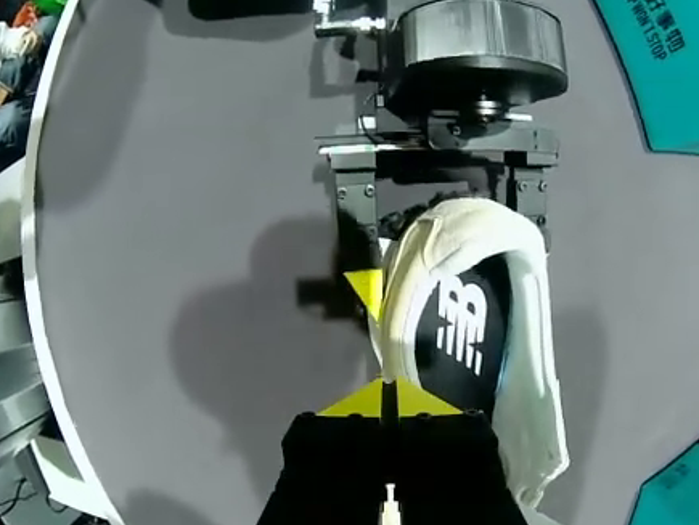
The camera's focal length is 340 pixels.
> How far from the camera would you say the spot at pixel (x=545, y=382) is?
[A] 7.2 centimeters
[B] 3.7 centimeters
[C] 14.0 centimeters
[C] 14.0 centimeters
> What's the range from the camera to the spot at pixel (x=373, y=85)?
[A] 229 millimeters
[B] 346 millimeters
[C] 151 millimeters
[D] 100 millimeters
[A] 229 millimeters
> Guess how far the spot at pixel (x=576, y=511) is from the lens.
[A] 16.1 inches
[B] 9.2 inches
[B] 9.2 inches
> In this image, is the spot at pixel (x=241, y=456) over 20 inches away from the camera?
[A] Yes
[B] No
[B] No
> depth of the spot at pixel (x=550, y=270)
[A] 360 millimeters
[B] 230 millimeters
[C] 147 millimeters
[B] 230 millimeters
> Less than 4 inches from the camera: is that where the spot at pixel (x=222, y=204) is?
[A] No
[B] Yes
[A] No
